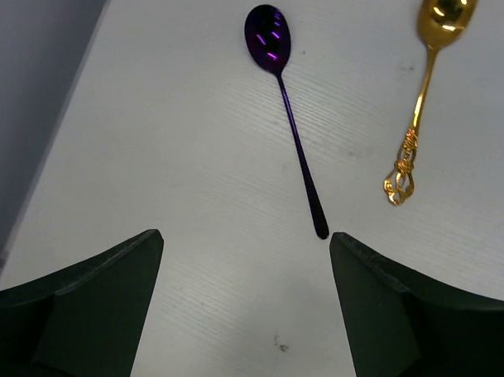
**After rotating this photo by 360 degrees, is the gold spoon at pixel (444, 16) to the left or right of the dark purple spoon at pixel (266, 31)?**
right

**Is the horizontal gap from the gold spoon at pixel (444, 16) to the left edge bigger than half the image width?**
yes

